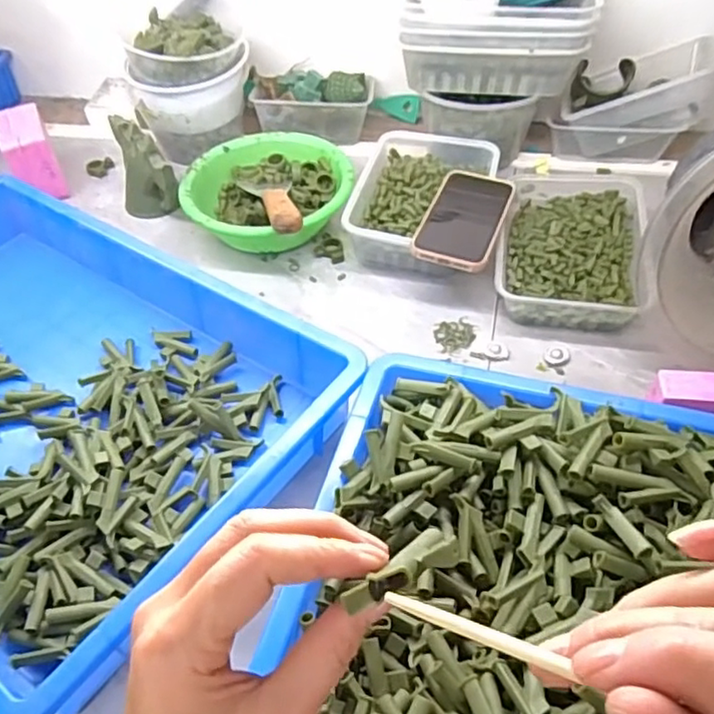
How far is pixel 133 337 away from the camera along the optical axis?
667 millimetres

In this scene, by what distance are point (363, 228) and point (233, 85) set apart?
1.037 feet

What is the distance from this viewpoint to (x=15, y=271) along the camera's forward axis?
2.416 ft

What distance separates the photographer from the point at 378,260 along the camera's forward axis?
28.61 inches

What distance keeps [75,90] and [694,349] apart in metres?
0.99

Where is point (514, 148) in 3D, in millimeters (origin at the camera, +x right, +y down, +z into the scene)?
(197, -261, 854)

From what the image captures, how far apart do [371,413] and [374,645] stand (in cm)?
18.2

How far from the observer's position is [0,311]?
701 mm

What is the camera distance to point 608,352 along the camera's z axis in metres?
0.65

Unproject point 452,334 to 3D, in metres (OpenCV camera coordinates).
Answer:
(0.096, -0.020, 0.662)

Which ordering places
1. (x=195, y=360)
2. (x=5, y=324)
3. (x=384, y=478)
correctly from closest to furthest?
(x=384, y=478)
(x=195, y=360)
(x=5, y=324)

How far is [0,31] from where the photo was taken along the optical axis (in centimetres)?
100.5

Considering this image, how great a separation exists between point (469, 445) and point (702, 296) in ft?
1.09

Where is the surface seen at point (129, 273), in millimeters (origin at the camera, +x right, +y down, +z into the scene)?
(-247, -87, 669)

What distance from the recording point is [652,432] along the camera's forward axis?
17.81 inches

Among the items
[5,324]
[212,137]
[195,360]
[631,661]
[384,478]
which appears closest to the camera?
[631,661]

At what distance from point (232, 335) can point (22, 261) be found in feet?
1.03

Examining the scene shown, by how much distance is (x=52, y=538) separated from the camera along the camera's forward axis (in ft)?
1.59

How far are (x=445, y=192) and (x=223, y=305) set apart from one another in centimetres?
28.8

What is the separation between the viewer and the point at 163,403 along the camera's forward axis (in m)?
0.57

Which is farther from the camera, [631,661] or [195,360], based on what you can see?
[195,360]

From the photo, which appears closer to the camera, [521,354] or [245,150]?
[521,354]
